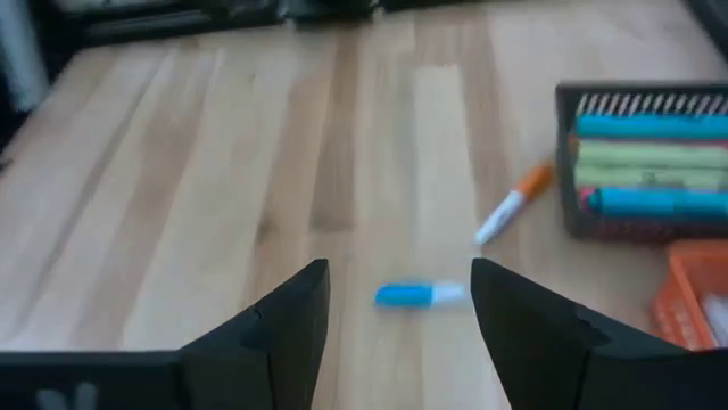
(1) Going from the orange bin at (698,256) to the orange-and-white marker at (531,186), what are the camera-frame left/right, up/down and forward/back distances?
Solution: 0.049 meters to the left, 0.041 meters up, 0.084 meters forward
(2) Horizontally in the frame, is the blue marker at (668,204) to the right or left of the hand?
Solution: Right
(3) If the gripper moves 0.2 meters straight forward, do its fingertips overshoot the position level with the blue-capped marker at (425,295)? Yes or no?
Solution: Yes
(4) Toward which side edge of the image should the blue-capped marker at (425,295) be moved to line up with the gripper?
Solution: Left
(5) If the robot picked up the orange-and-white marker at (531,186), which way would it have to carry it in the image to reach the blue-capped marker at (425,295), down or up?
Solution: Down
